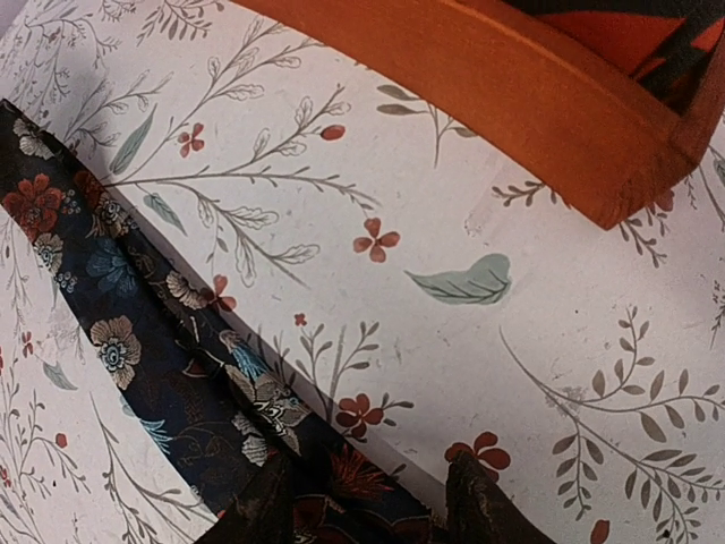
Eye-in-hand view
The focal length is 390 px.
Query: Guess how far the spot at pixel [340, 467] is from the lens.
(A) 23.9 cm (B) 9.4 cm (C) 15.0 cm (D) 38.1 cm
Result: B
Query: What distance separates the spot at pixel [417, 156] from the camera?
(A) 11.0 cm (B) 5.0 cm
Result: A
Query: If you measured straight from the spot at pixel [340, 467] to the spot at pixel [581, 32] with a ruler, what would you get?
(A) 16.4 cm (B) 7.7 cm (C) 11.3 cm
Result: C
Query: Please identify which of the spot at pixel [581, 32] and the spot at pixel [454, 466] is nearest the camera.
(A) the spot at pixel [581, 32] (B) the spot at pixel [454, 466]
Result: A
Query: distance from camera to the spot at pixel [428, 47]?
(A) 15.6 cm (B) 2.3 cm (C) 4.3 cm (D) 8.2 cm
Result: D
Query: Distance of the spot at pixel [148, 483] from the lens?
(A) 11.6 cm (B) 85.6 cm (C) 44.0 cm (D) 22.6 cm
Result: A
Query: How much distance separates the camera from the spot at pixel [333, 401]?
(A) 4.2 cm (B) 2.6 cm (C) 10.5 cm (D) 6.6 cm
Result: C
Query: I want to know how far the spot at pixel [417, 156] is from the spot at pixel [148, 483].
(A) 28.1 cm (B) 15.1 cm
Result: B
